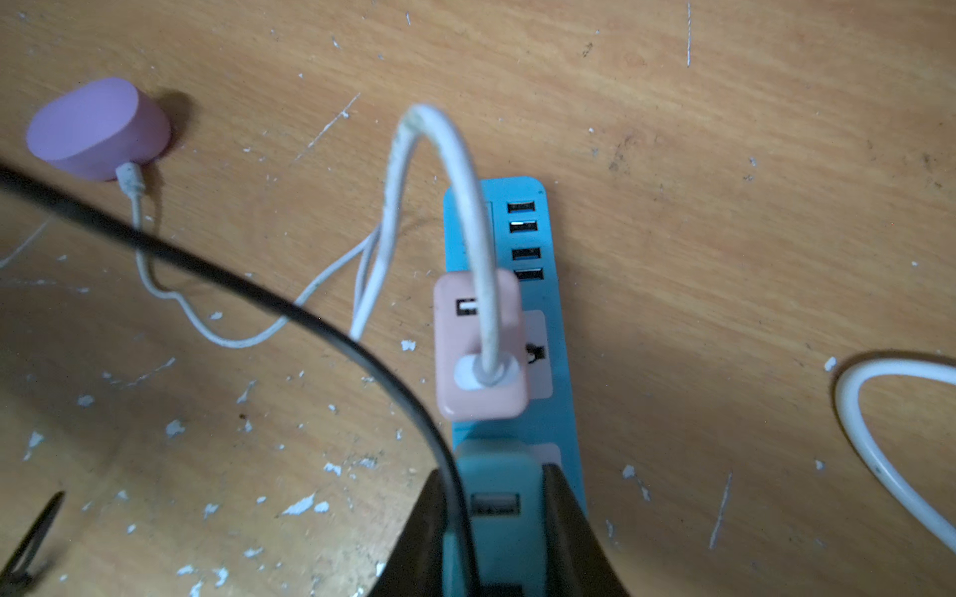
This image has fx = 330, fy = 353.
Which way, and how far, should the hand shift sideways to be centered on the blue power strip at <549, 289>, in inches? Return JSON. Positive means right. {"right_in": 1.0}
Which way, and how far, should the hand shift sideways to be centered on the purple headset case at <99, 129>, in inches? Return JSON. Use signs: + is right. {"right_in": -8.2}
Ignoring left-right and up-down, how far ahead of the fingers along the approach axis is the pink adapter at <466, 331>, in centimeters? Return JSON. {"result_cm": 1.4}
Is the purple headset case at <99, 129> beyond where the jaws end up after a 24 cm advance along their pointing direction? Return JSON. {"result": false}
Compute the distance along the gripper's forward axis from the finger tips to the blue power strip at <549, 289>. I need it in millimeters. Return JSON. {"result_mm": 65}
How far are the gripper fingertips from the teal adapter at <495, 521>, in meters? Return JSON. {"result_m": 0.017}
